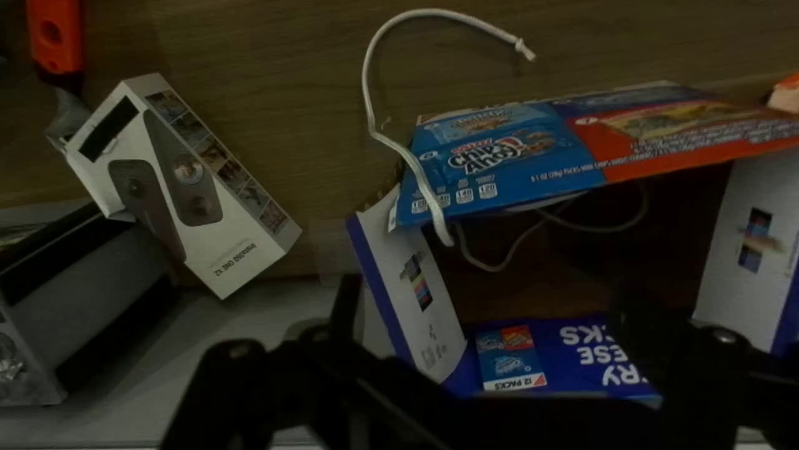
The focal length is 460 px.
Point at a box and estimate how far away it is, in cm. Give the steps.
Location: (162, 175)
Endpoints: (143, 223), (225, 147)
Size in pixels = √((225 - 143)² + (223 - 147)²) = 112 px
Physical size ≈ 12.2 cm
Depth = focal length · physical size / size in pixels = 460 · 12.2 / 112 = 50.1 cm
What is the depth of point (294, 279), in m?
0.602
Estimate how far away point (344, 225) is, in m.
0.548
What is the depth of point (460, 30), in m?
0.438
